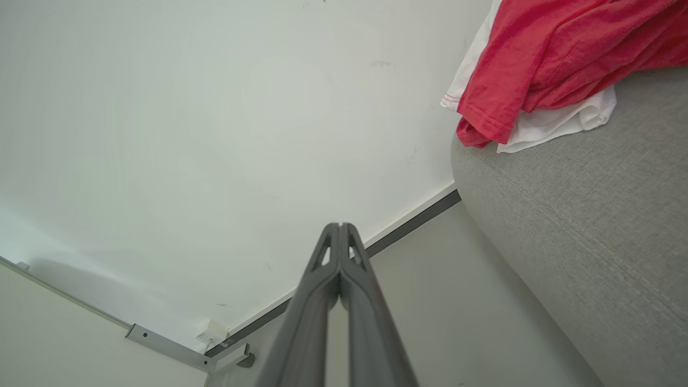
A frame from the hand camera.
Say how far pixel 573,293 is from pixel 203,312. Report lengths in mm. around 1075 millimetres
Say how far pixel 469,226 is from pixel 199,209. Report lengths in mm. around 722 millimetres
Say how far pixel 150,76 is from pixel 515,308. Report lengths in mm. around 868 millimetres
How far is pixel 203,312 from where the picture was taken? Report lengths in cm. around 96.7 centimetres
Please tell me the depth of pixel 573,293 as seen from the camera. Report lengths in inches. around 8.3 inches
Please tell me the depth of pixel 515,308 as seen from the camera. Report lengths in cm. around 48.3 centimetres
